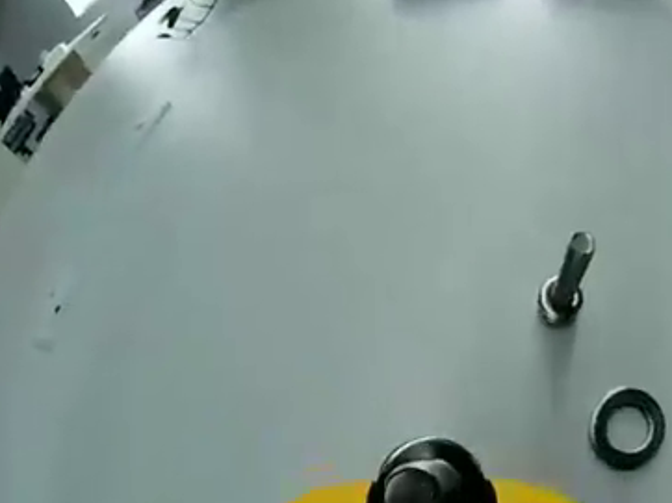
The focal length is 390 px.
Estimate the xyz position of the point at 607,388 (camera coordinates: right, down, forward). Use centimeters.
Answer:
(11.6, 5.7, 13.2)

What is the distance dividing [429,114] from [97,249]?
0.315 metres

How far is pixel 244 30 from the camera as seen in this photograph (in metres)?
0.466

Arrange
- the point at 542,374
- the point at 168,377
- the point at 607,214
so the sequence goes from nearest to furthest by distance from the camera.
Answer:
the point at 542,374 < the point at 607,214 < the point at 168,377

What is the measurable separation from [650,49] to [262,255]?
1.156ft

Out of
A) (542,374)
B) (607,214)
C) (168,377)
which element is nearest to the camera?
(542,374)

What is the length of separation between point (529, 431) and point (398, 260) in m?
0.106

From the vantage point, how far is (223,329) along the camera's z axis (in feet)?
0.730

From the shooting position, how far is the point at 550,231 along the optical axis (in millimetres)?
178

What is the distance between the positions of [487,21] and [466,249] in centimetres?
24.8

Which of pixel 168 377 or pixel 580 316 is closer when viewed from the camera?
pixel 580 316

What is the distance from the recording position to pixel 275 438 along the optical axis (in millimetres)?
178

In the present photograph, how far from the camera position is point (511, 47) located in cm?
26.7

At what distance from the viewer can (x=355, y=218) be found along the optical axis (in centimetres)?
22.6

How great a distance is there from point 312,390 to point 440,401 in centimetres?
6.3

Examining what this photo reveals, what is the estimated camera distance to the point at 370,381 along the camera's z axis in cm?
17.5

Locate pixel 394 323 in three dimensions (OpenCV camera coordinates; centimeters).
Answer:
(2.8, 3.5, 18.5)

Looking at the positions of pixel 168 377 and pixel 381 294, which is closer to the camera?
pixel 381 294

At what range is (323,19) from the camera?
0.395 meters

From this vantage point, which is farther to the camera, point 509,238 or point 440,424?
point 509,238

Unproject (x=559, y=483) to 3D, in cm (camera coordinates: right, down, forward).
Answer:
(8.9, 9.5, 12.1)

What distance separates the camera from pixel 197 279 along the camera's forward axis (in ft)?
0.824

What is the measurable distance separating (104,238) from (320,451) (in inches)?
11.54
